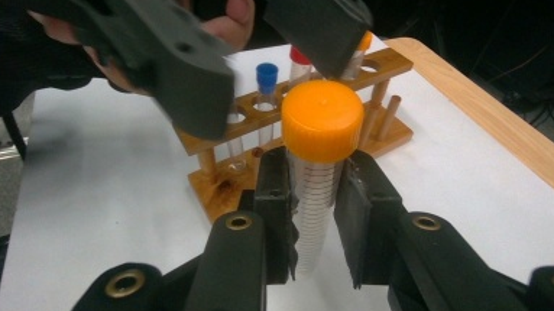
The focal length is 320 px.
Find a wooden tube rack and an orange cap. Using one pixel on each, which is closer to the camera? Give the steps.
Wooden tube rack: at (219, 182), depth: about 29.1 cm
Orange cap: at (323, 110), depth: about 6.4 cm
Compare the depths: 6.4 < 29.1
Closer: orange cap
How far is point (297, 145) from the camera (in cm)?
6.5
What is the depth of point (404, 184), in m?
0.320
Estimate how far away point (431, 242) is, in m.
0.062
